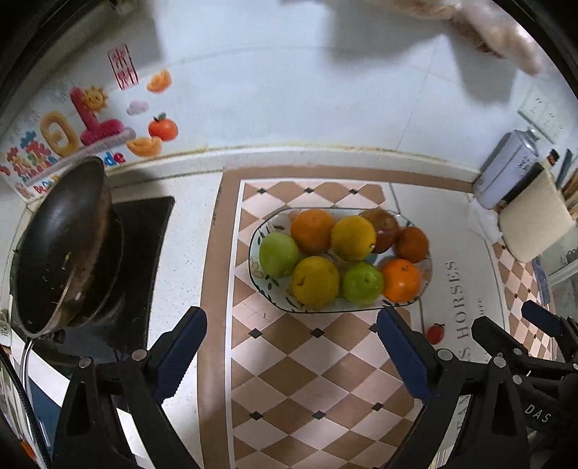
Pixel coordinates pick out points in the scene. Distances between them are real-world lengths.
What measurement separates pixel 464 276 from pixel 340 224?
0.924 feet

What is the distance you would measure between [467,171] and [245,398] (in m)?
0.643

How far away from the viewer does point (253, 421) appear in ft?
0.742

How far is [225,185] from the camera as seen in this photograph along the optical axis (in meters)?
0.394

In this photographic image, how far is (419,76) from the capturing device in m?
0.228

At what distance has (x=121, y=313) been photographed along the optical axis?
27.8 centimetres

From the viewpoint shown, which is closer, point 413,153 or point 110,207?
point 110,207

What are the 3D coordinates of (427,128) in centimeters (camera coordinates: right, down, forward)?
(26.2, -22.2, 32.2)

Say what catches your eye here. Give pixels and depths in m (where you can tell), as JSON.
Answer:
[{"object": "patterned oval bowl", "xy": [260, 274], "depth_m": 0.298}, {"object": "dark wok", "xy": [61, 241]}]

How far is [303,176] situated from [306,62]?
21.4cm

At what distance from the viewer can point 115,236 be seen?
0.270 metres

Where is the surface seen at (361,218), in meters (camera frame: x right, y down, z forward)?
(0.086, -0.033, 0.260)

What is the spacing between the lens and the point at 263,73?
249mm

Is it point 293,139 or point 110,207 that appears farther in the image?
point 293,139

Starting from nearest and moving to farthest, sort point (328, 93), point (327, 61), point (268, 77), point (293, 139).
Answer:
point (327, 61)
point (268, 77)
point (328, 93)
point (293, 139)

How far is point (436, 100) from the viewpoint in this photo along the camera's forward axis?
0.260 meters

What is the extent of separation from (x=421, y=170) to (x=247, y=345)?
0.482 meters

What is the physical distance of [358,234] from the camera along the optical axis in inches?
9.81
